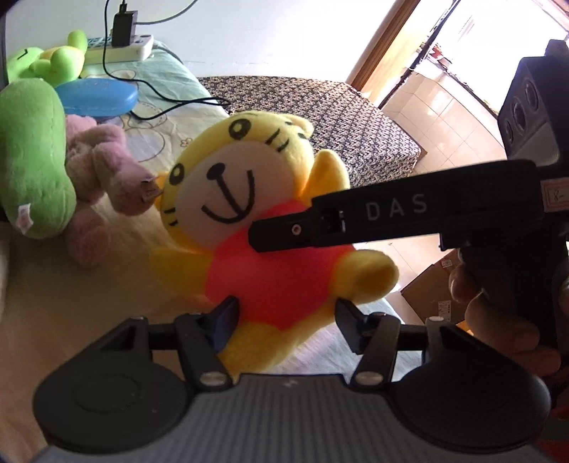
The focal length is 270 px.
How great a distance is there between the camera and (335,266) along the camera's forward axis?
0.140 metres

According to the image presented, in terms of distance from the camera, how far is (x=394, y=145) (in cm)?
85.9

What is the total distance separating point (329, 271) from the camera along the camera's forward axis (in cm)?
14.1

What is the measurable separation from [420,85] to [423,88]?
0.126 ft

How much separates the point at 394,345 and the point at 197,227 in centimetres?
14.1

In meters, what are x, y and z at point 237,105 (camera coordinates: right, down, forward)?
(-0.141, -0.331, 0.604)

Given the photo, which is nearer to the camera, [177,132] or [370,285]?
[370,285]

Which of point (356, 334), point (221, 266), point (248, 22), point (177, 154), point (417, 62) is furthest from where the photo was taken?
point (417, 62)

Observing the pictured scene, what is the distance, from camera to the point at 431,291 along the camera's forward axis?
51.62 inches

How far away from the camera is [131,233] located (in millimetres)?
202

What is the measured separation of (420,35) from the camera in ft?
3.047

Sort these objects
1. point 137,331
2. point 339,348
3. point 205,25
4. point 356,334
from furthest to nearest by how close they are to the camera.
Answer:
point 205,25 > point 339,348 > point 356,334 > point 137,331

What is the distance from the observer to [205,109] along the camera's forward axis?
0.337 metres

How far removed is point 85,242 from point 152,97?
0.878 ft

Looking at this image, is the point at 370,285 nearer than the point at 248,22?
Yes

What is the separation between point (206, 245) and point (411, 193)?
13.5 cm

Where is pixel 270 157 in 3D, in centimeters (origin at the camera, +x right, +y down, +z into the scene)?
(-1.5, -5.0, 16.2)

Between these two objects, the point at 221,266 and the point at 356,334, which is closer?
the point at 356,334

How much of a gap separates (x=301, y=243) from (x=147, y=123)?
0.931 feet

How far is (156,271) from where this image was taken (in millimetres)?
175

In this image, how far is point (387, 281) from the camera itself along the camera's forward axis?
126 millimetres

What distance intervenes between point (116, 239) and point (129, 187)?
55 mm

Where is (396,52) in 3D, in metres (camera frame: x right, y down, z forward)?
(0.494, -0.882, 0.975)
